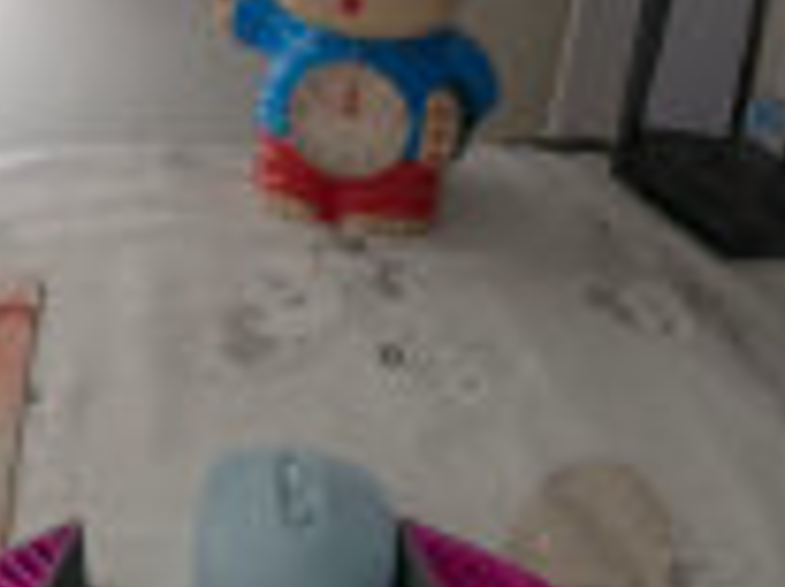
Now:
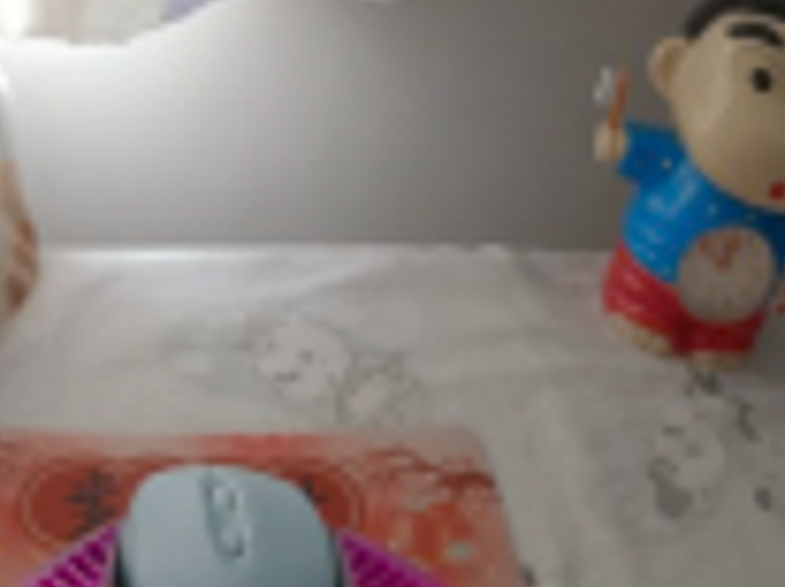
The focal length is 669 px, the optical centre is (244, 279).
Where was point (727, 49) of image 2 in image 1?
out of view
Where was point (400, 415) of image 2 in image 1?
out of view
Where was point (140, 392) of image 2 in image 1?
out of view
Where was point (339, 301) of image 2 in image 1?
out of view
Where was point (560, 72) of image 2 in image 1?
hidden
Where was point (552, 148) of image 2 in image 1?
hidden
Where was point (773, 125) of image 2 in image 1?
out of view
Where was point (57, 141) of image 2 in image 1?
out of view
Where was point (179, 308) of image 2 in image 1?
out of view
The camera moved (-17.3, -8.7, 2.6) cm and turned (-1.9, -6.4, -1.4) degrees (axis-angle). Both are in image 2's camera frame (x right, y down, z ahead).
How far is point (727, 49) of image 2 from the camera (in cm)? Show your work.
Match in image 1: out of view, so can't triangulate
Depth by eye ≈ 24.7 cm
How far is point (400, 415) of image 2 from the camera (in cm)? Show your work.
Match in image 1: out of view, so can't triangulate
Depth by eye ≈ 31.0 cm
